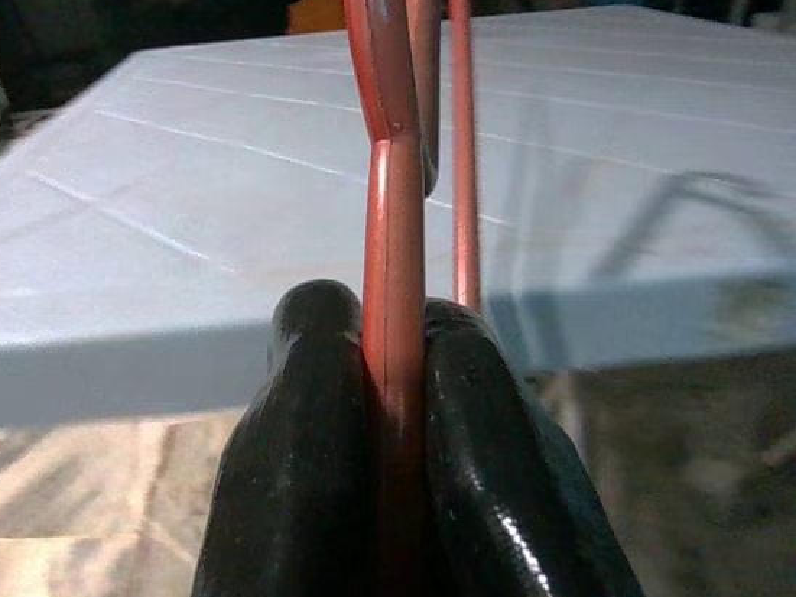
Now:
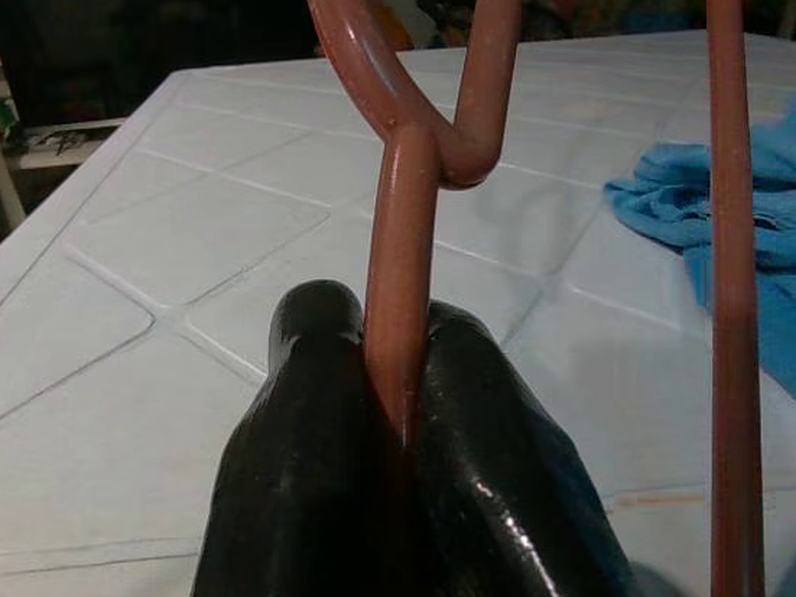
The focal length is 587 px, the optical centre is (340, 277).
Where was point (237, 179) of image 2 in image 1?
[178, 121]
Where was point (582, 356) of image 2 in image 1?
hidden
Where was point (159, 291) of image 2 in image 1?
[105, 185]
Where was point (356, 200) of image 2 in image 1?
[266, 130]
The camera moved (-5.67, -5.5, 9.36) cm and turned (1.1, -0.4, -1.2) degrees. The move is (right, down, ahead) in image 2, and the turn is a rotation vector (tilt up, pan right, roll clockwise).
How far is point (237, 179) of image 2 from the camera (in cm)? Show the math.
In image 1: (178, 121)
Lens distortion: small
Corrected for the turn = (178, 121) rotated by (-1.1, 0.4, 1.2) degrees = (186, 130)
Disparity in x = 186 - 237 = -51 px
Pixels from centre = 186 - 340 = -154 px
Depth = (focal length * move right - pixels from centre * move ahead) / disparity = (587 * (-5.67) - (-154) * 9.36) / (-51) = (-3328.29 - (-1441.44)) / (-51) = -1886.85 / (-51) = 37.0 cm
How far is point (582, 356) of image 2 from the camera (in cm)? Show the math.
In image 1: hidden, so can't triangulate
Estimated depth ~ 19.6 cm
